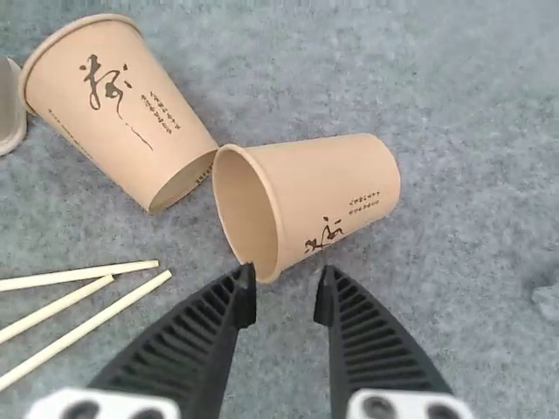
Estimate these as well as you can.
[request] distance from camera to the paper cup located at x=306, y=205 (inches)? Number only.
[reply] 7.1
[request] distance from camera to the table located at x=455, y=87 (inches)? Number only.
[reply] 12.5
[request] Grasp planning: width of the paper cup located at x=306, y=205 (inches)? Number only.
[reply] 2.3
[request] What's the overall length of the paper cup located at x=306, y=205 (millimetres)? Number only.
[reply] 102
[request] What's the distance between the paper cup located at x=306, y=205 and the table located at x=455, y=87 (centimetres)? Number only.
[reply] 20.9
